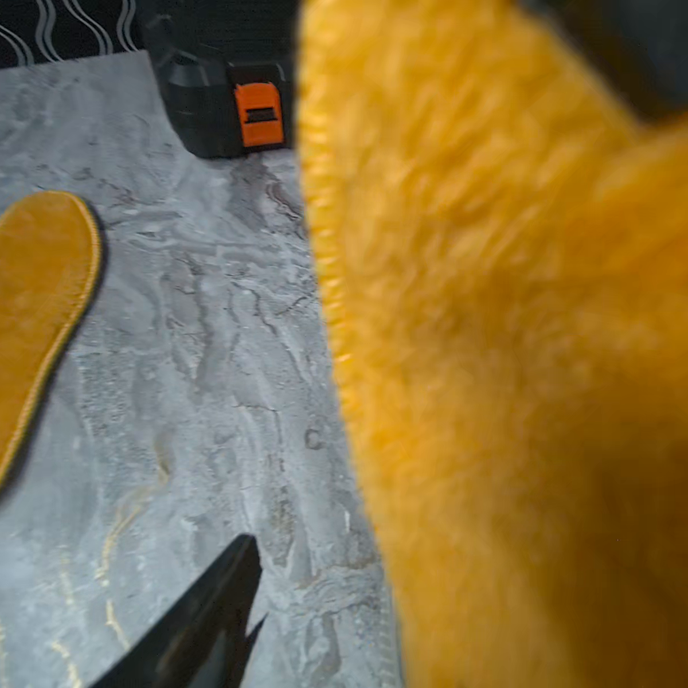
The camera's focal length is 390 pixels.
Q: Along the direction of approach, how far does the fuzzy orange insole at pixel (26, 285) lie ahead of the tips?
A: Roughly 192 millimeters ahead of the tips.
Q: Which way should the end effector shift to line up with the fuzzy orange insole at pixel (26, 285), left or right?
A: Left, judging by the image.
